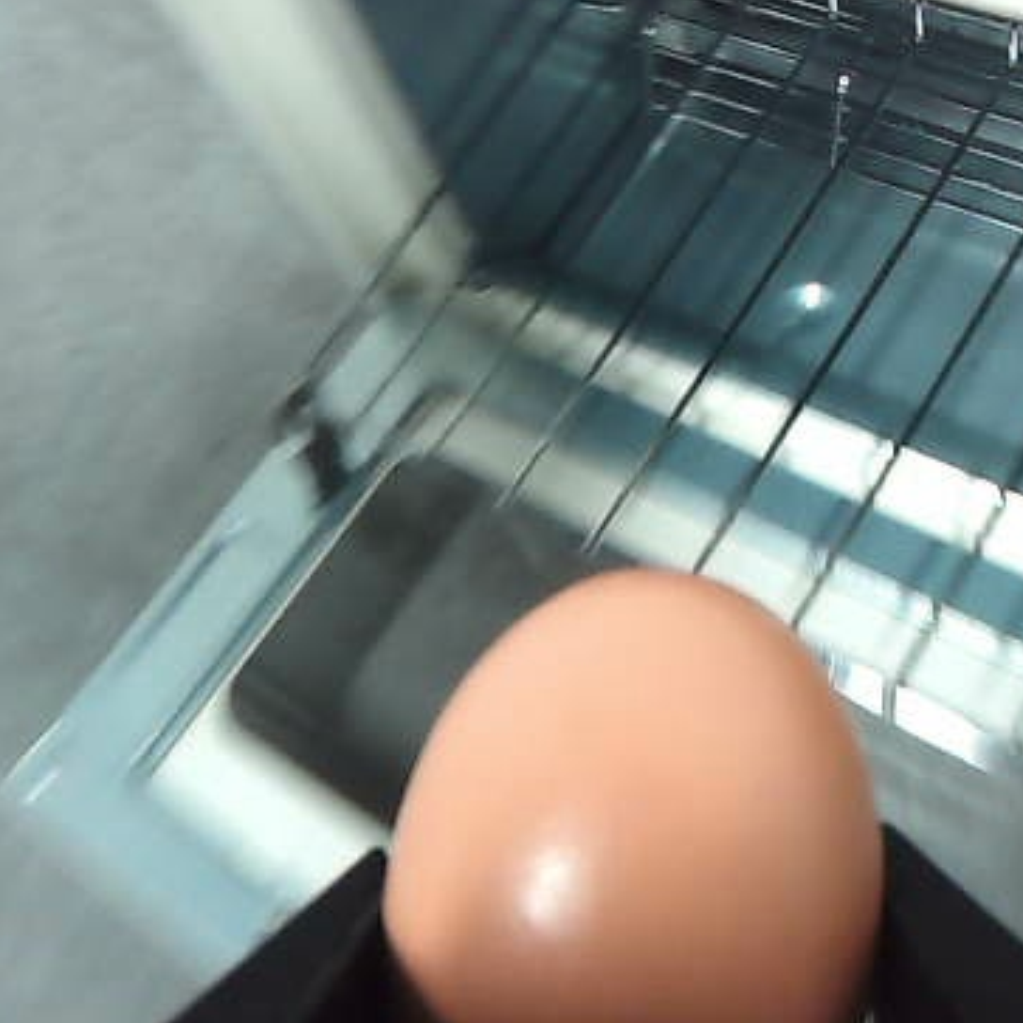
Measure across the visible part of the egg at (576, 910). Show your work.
Actual size ~ 3.9 cm
Opposite edges: (384, 910), (880, 910)
Size in the image = 880 - 384 = 496 px
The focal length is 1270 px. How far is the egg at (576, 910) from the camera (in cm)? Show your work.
Depth = focal length * actual size / size in the image = 1270 * 3.9 / 496 = 10.0 cm
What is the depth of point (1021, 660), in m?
0.313
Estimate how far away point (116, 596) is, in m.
0.385
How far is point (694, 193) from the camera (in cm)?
36.5
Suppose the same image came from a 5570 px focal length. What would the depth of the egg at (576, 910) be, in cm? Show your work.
Depth = focal length * actual size / size in the image = 5570 * 3.9 / 496 = 43.8 cm
